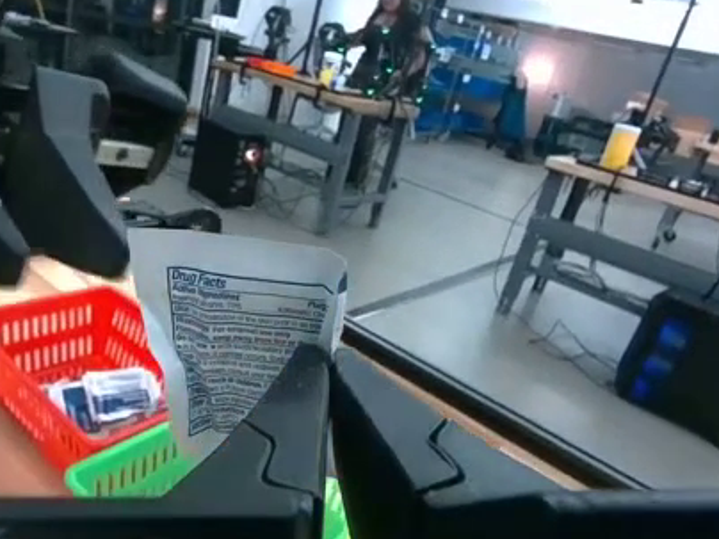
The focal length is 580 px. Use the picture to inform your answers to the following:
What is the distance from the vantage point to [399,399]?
8.2 centimetres

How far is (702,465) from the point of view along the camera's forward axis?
229.6 cm

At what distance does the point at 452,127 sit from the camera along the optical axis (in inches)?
218.35

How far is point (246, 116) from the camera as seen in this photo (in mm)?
3655

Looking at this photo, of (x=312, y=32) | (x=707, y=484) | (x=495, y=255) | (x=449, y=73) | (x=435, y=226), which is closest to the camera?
(x=707, y=484)

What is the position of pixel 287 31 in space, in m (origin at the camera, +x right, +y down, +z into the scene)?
(-0.463, -1.510, 3.645)

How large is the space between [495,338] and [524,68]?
129.49 inches

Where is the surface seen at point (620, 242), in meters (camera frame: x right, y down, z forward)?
(1.169, -0.120, 2.794)

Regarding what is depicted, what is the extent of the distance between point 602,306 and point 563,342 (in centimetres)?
78.0

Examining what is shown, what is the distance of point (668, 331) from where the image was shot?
8.156ft

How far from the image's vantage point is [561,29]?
5069mm

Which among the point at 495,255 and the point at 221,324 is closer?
the point at 221,324

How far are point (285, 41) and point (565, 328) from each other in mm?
2395

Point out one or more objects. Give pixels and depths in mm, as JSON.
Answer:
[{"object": "white packet", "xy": [235, 345], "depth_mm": 110}]

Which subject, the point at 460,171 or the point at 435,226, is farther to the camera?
the point at 460,171

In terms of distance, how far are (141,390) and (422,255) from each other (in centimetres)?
340.2

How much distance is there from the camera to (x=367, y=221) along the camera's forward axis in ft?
13.399

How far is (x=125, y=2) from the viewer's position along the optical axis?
4372 millimetres
